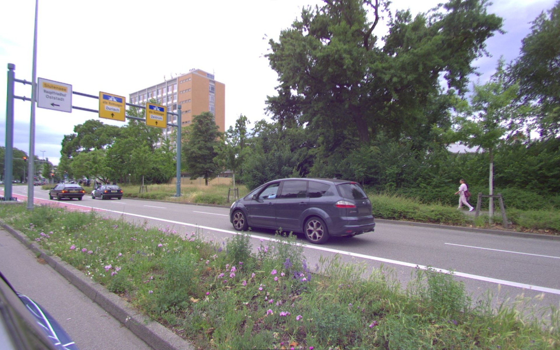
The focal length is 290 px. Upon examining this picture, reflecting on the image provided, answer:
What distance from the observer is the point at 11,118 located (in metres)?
16.0

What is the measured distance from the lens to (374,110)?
21560mm

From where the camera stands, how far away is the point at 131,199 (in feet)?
95.2

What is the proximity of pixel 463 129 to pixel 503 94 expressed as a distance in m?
1.57

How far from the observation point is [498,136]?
9.47 m

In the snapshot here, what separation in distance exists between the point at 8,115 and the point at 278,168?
22.2 m

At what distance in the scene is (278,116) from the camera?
25.6m

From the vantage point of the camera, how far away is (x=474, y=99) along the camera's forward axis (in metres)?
10.2

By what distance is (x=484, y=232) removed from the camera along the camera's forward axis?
952 cm

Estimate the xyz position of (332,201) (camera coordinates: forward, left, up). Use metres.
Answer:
(6.89, -1.34, -0.63)

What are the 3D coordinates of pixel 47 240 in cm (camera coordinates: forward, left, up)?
(621, 486, -137)

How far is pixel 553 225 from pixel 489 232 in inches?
67.6

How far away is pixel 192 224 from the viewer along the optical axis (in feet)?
34.6

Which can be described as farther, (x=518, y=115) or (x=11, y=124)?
(x=11, y=124)

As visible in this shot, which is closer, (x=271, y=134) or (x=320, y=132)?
(x=320, y=132)

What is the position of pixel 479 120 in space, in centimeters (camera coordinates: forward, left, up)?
(1026, -719, 185)

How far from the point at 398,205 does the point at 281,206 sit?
2.97m

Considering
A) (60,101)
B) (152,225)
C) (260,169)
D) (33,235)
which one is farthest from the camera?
(260,169)

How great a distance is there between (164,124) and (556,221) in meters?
23.2

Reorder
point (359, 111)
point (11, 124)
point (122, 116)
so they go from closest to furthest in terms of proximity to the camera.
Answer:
point (11, 124), point (122, 116), point (359, 111)

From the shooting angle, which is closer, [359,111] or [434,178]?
[434,178]

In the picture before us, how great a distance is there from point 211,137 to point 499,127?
36887 millimetres

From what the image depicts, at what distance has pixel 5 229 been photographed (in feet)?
29.0
